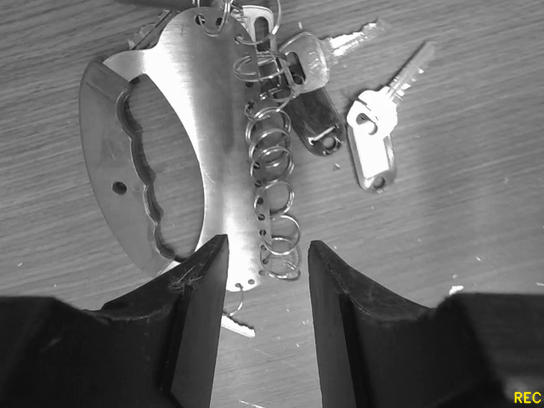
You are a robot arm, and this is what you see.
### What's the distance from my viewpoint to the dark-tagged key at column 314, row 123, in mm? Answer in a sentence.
The camera is 164 millimeters from the dark-tagged key at column 314, row 123.

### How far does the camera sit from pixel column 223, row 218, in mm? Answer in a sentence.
It's about 185 millimeters away.

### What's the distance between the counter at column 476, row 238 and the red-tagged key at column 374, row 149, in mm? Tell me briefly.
98 millimeters

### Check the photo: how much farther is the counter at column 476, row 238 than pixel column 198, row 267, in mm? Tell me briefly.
105 millimeters behind.

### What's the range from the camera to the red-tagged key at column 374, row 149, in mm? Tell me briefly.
Approximately 173 millimeters.

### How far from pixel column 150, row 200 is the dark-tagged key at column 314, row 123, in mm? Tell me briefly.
Around 94 millimeters, point to point.

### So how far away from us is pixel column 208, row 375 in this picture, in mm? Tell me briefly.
Estimated at 106 millimeters.

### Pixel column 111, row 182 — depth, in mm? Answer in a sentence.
The camera is 165 millimeters from pixel column 111, row 182.

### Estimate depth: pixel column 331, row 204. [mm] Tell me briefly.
Depth: 188 millimeters.

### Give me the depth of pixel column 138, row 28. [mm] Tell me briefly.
Estimated at 141 millimeters.

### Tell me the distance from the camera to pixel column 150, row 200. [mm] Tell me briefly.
Close to 176 millimeters.

